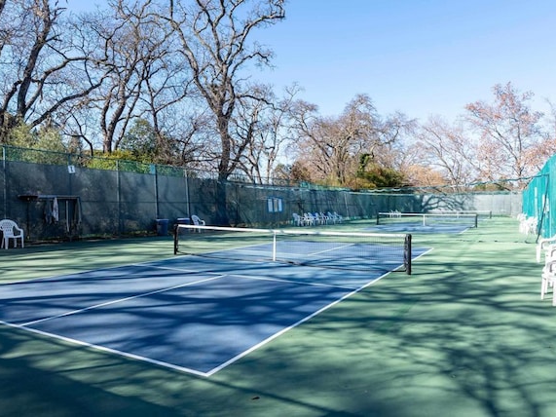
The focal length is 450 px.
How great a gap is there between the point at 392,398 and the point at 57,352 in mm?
3173

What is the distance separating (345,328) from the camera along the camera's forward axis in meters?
5.29

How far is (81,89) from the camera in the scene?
29.0 m

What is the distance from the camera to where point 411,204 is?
5017 centimetres

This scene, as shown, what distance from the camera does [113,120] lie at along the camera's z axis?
30214 millimetres

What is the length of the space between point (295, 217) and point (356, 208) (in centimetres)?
1259

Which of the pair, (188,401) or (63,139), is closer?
(188,401)

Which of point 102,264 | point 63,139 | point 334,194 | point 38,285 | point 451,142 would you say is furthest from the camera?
point 451,142

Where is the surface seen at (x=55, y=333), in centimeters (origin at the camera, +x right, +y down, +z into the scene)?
(-246, 138, 499)

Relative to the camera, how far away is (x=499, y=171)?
169 ft

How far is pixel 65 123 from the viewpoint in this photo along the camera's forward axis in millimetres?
29049

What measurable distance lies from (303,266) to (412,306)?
4063 millimetres

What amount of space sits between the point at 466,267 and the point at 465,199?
41.7m

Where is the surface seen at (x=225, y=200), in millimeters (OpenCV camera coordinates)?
(-2826, -443, 24303)

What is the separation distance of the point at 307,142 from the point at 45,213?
132 ft

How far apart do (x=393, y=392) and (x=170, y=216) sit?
18625 millimetres

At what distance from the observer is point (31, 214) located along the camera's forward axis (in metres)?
15.3

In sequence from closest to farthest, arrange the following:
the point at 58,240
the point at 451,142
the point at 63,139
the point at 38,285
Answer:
the point at 38,285 < the point at 58,240 < the point at 63,139 < the point at 451,142

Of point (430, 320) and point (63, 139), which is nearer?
point (430, 320)

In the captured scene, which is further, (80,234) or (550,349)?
(80,234)

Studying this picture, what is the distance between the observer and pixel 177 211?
21.5m

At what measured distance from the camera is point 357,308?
247 inches

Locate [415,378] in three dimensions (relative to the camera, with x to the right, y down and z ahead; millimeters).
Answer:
(1151, 1425, 3799)
